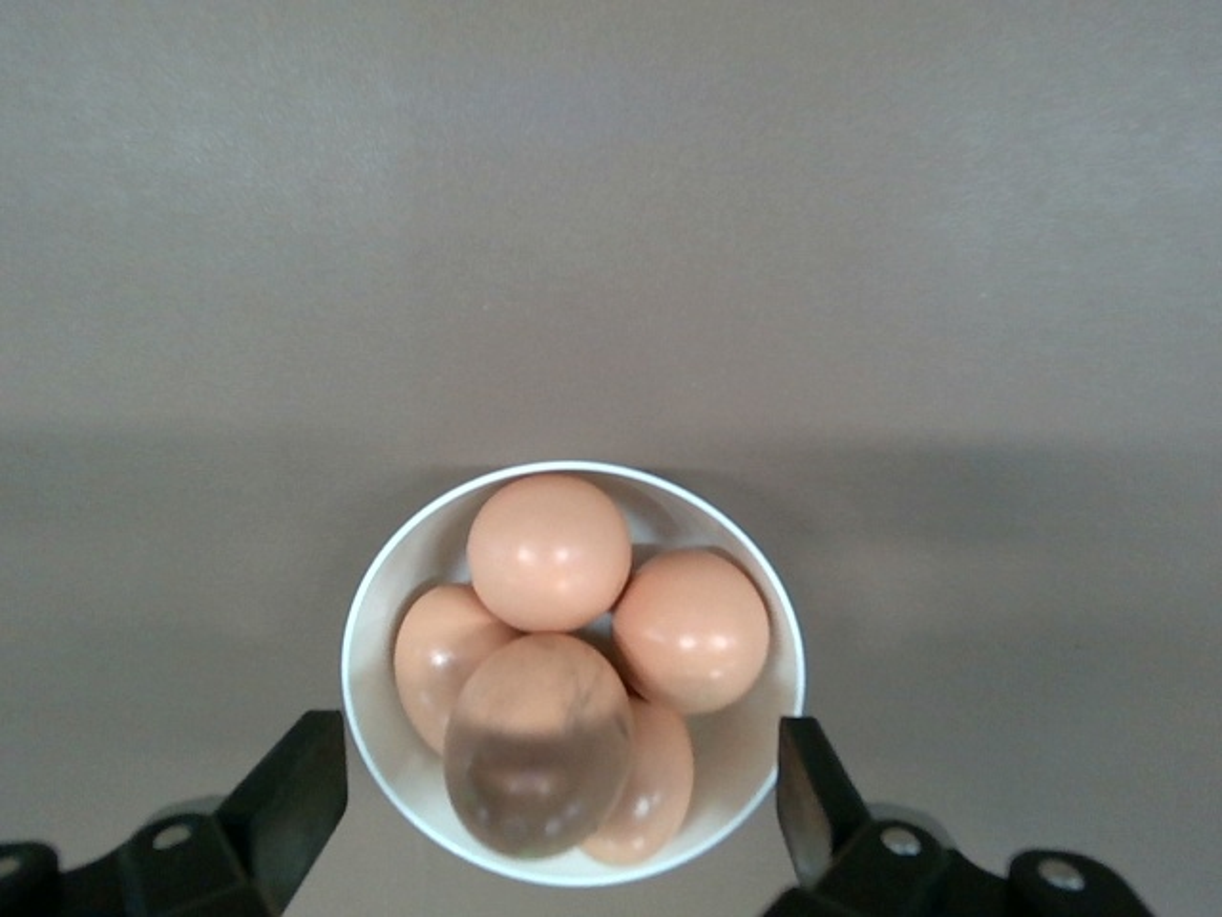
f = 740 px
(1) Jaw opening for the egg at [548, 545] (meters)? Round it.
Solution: Maybe 0.04 meters.
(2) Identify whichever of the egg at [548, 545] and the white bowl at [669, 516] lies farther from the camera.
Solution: The white bowl is more distant.
